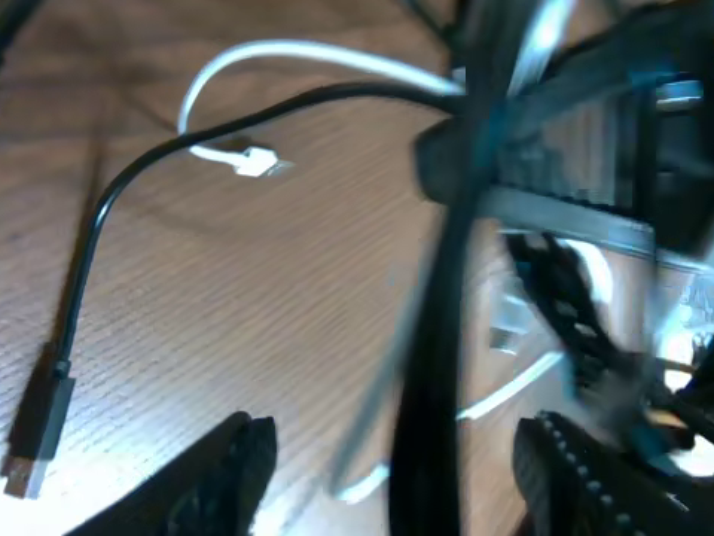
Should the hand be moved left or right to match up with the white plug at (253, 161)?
left

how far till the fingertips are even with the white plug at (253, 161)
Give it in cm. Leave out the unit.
16.0

